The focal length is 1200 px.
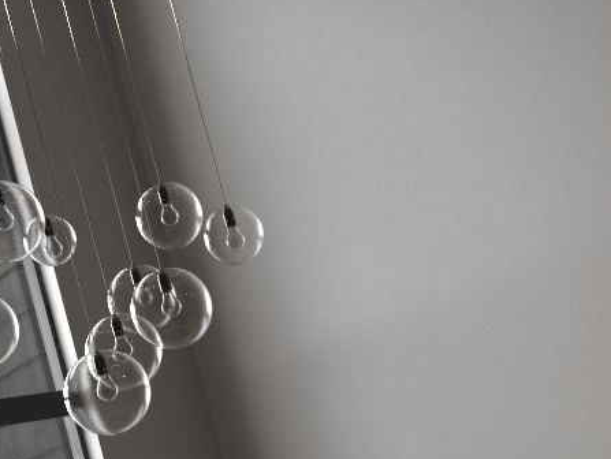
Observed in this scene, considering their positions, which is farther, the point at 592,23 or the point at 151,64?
the point at 151,64

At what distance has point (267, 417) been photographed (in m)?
7.92

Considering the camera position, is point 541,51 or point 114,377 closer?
point 114,377

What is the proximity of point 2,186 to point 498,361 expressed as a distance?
3657 millimetres

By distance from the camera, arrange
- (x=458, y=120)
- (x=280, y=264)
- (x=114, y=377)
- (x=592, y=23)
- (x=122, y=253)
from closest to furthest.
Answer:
1. (x=114, y=377)
2. (x=592, y=23)
3. (x=458, y=120)
4. (x=280, y=264)
5. (x=122, y=253)

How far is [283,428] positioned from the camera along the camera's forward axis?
7810 millimetres

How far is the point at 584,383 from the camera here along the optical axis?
242 inches

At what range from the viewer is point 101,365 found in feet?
10.5

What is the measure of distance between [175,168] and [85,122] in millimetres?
702

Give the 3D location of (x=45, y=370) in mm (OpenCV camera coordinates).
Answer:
(-1731, 931, 7940)

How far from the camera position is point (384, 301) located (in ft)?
23.4

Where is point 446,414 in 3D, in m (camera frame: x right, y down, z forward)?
(0.81, 1.05, 6.81)

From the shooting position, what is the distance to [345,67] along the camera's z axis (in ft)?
24.1

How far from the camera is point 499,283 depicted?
6539 millimetres

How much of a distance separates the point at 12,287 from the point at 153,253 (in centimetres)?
105

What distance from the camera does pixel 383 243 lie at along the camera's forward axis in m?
7.14

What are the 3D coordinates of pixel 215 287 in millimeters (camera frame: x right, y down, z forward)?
(-617, 398, 8272)

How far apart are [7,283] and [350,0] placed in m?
2.86

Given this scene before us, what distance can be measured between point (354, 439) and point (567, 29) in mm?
2694

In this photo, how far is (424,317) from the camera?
273 inches

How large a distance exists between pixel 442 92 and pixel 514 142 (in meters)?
0.57

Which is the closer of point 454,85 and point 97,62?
point 454,85

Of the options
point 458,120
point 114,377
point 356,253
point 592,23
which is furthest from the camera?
point 356,253
